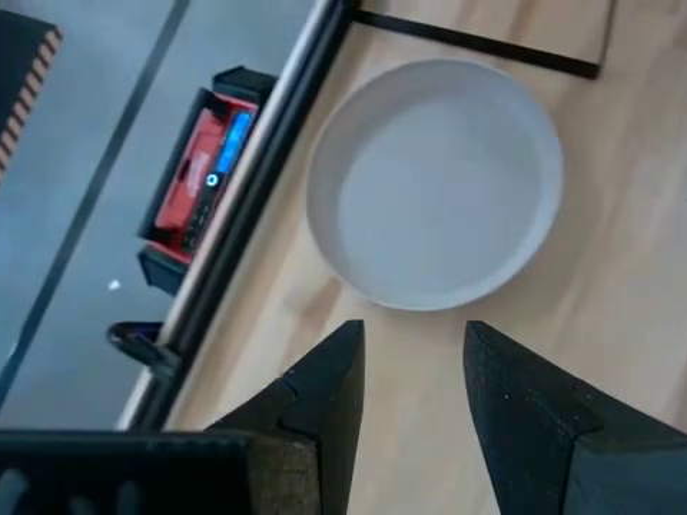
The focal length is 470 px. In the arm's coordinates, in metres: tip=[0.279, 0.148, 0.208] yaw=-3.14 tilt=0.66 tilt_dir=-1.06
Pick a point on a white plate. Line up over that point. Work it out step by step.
White plate: at (437, 172)
Spot straight below the gripper: (509, 356)
Error right in the picture ~ -0.044 m
Error up in the picture ~ 0.135 m
Picture right, in the arm's axes = (cos(yaw), sin(yaw)) = (cos(-3.14), sin(-3.14)) = (-1.000, -0.002)
Picture up, in the arm's axes = (-sin(yaw), cos(yaw)) = (0.002, -1.000)
Move = error right * picture right + error up * picture up = -0.044 * (-1.000, -0.002) + 0.135 * (0.002, -1.000) = (0.044, -0.135) m
Target = tip + move = (0.279, 0.148) + (0.044, -0.135) = (0.323, 0.013) m
Distance to move = sqrt(0.044**2 + (-0.135)**2) = 0.142 m
Lined up to begin with (within 0.02 m)? 0.142 >= 0.02, so no
